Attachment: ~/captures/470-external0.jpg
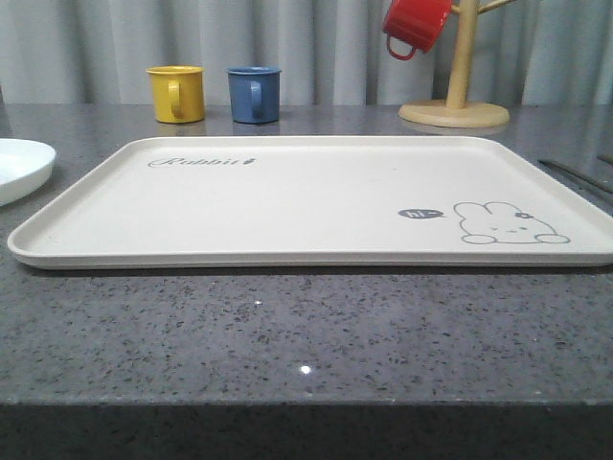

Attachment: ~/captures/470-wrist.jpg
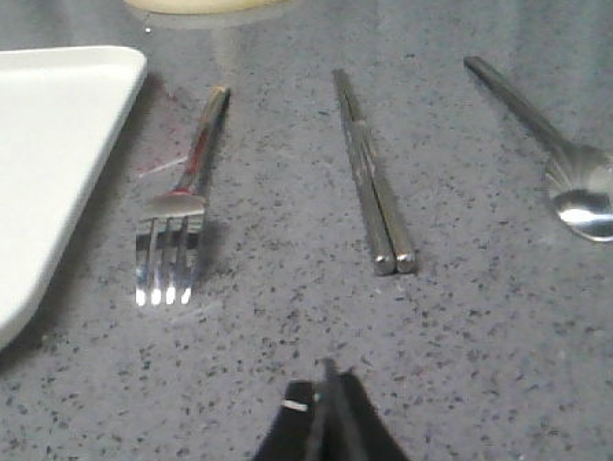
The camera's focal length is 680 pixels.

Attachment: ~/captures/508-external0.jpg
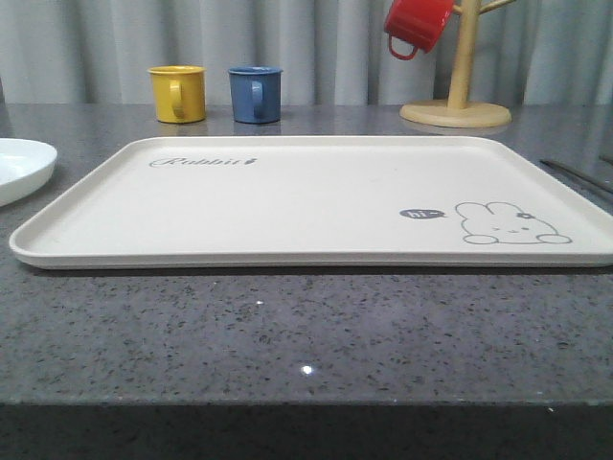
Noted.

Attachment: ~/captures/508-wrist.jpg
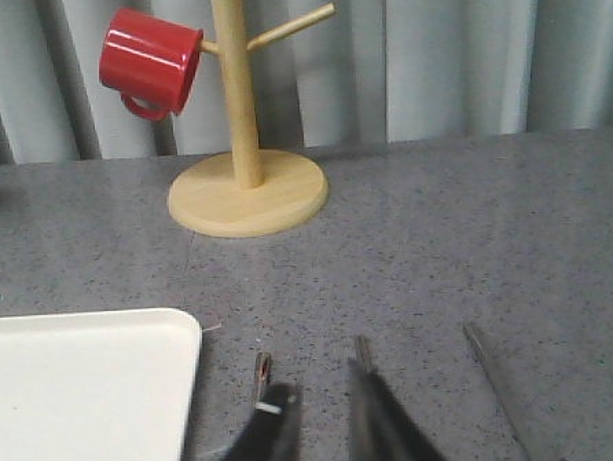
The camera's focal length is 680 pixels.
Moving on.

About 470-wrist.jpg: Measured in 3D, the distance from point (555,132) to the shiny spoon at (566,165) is 2.9 centimeters.
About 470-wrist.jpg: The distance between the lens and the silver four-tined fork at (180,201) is 24.8 centimeters.
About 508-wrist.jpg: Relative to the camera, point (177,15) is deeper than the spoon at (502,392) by 25.8 centimeters.
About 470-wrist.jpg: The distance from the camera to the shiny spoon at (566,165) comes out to 27.9 centimeters.
